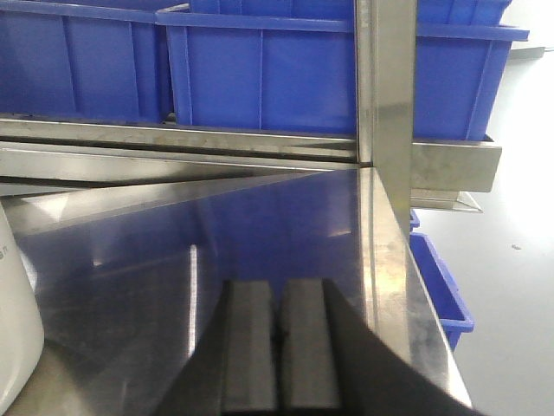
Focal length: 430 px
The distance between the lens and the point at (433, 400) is 7 cm.
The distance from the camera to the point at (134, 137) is 57 cm.
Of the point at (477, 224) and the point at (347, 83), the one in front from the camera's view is the point at (347, 83).
